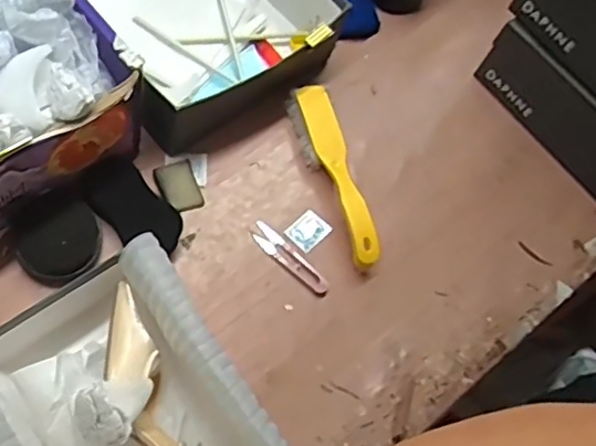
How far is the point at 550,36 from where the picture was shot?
79.3cm

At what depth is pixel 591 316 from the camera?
1.18 meters

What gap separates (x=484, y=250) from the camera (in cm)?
78.7

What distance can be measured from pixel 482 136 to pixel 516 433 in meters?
0.52

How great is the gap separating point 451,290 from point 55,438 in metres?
0.45

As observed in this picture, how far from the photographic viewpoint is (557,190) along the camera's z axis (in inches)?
32.60

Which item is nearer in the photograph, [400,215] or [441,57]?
[400,215]

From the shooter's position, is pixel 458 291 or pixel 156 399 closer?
pixel 156 399

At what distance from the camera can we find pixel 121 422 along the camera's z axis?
0.53 m

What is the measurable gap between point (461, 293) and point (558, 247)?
0.13 meters

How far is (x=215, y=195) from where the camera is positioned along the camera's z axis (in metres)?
0.75

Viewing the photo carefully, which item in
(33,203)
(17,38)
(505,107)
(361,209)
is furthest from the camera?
(505,107)

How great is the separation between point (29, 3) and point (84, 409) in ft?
1.27

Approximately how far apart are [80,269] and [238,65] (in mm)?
325

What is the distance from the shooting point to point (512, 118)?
34.33 inches

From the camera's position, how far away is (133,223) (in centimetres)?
69.9

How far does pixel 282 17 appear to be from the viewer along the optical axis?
864 mm

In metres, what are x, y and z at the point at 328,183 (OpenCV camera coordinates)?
(0.030, -0.045, 0.773)

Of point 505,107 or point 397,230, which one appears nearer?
point 397,230

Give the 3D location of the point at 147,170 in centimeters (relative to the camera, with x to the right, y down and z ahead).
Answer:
(-17.4, -6.1, 74.1)

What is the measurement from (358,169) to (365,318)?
7.21 inches

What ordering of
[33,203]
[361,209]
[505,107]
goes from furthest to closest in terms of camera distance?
[505,107]
[361,209]
[33,203]

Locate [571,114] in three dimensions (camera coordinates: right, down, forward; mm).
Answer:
(299, -124, 838)
